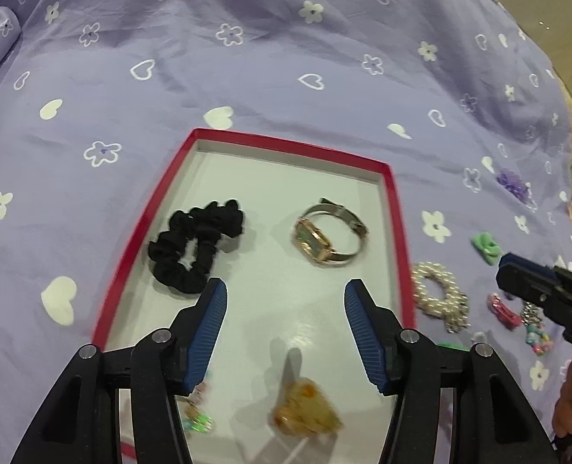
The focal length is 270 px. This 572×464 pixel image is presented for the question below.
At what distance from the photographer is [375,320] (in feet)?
0.28

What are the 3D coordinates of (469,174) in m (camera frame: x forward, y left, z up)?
(0.332, -0.281, 0.084)

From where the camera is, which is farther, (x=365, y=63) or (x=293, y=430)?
(x=365, y=63)

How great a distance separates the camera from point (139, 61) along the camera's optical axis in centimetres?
27.6

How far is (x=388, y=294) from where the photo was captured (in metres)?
0.21

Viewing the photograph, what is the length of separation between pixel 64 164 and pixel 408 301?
34.8 cm

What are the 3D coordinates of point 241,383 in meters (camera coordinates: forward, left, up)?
(0.158, 0.030, -0.103)

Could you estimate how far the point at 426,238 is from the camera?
26.1 cm

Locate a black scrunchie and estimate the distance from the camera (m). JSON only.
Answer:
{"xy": [194, 246], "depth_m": 0.206}

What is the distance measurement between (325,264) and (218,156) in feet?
0.51

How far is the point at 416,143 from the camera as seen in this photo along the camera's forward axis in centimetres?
33.4

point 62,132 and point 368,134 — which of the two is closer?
point 62,132

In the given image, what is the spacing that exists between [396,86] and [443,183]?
207 millimetres

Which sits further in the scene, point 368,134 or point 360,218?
point 368,134

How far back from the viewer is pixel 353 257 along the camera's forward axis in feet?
0.73

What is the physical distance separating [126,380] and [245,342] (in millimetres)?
118

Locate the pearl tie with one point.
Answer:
[440,294]

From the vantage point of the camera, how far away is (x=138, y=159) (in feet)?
0.76

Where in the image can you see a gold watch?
(328, 235)

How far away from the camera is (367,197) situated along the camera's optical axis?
10.66 inches

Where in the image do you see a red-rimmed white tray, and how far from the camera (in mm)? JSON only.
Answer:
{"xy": [394, 209], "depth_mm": 239}
